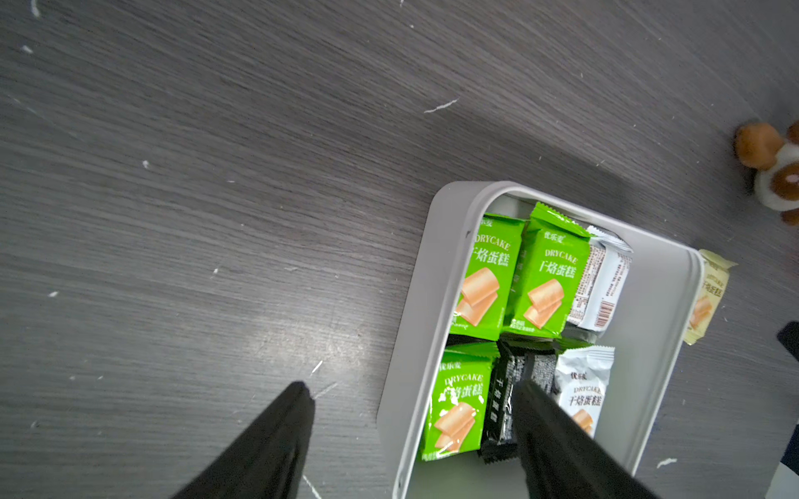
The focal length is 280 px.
**Exchanging the pale yellow packet seen at column 717, row 264 with the green cookie packet seen at column 556, row 250, does the green cookie packet seen at column 556, row 250 travel toward the image's left or right side? Return JSON.**
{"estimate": "right"}

**To stop the pale yellow packet seen at column 717, row 264 from being pushed sideways into the green cookie packet seen at column 556, row 250, which side of the pale yellow packet seen at column 717, row 264 should a stopper go on, right or left, as the camera sees it? Return JSON.**
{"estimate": "left"}

**Does the left half of the photo contain less or more of the storage box seen at column 664, row 279 than the right half? Return JSON.**
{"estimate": "less"}

**Ranking the objects by how close they appear to the image's bottom edge, closest first, does the white packet seen at column 584, row 366 rank above the green cookie packet seen at column 556, row 250? Return JSON.**
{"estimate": "yes"}

**Does `assert z(the pale yellow packet seen at column 717, row 264) <= z(the green cookie packet seen at column 556, row 250)` pass, with z the distance along the camera's optical axis? Return JSON.**
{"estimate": "no"}

**If the white packet seen at column 584, row 366 were removed, would the number of items to the right of the gripper, from the camera's view, go down? Return JSON.**
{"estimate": "yes"}

